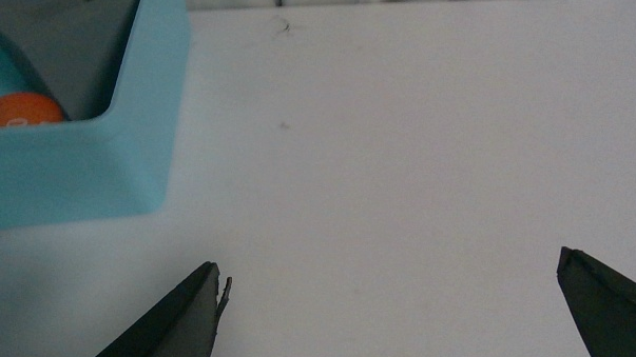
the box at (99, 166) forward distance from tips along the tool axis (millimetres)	142
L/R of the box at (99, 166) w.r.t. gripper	left
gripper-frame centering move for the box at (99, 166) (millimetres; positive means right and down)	[-151, 53]
